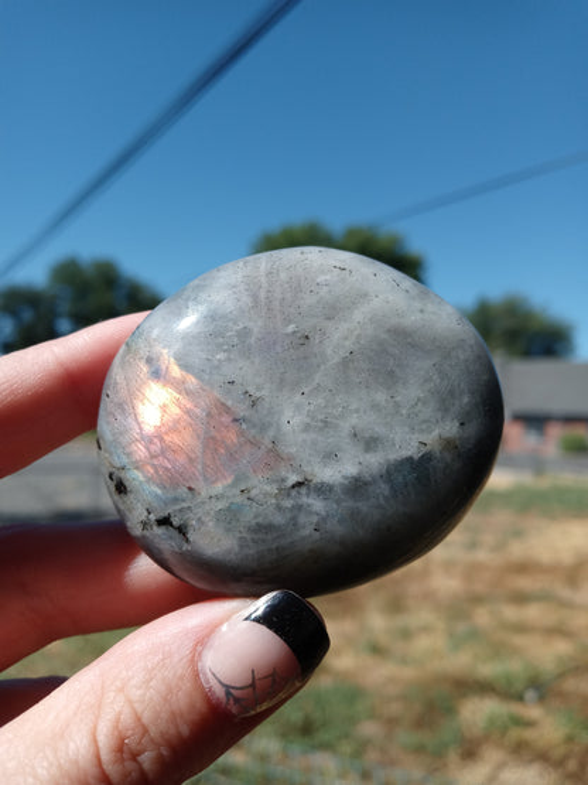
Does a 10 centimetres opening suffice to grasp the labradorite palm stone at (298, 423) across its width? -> yes
